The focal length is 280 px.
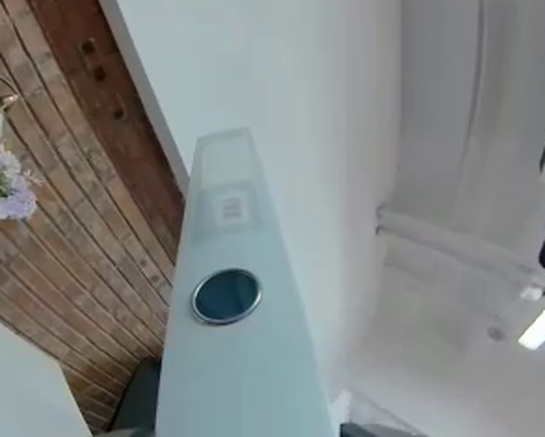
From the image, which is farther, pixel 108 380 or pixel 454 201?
pixel 454 201

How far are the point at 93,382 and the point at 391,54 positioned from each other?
2.34 meters

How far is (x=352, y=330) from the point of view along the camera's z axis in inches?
106.85

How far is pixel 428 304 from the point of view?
272.4cm

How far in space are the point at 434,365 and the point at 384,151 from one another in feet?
8.25

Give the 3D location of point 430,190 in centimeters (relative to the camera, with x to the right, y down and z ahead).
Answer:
(130.9, -27.4, 226.1)

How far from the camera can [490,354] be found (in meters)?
2.39

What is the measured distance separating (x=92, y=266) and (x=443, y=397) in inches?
138.19

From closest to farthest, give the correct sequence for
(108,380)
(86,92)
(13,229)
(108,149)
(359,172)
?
(13,229) < (86,92) < (108,149) < (108,380) < (359,172)

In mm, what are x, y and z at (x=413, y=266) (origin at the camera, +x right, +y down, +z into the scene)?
(1402, 430, 2632)

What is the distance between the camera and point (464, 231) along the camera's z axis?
2.23 meters

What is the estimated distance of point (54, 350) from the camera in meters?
0.71

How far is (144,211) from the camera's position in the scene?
89.8 centimetres

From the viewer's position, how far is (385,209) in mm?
2242

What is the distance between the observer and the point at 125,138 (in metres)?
0.80

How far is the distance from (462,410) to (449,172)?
2.51 m

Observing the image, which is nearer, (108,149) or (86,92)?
(86,92)

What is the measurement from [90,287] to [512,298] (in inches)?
113.99

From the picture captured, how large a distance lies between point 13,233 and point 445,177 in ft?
8.46

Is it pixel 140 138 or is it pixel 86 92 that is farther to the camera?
pixel 140 138

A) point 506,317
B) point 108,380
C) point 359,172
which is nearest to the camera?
point 108,380

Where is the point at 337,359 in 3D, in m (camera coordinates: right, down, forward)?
(0.706, 1.447, 2.662)

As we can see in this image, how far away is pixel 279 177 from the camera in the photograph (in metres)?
1.17
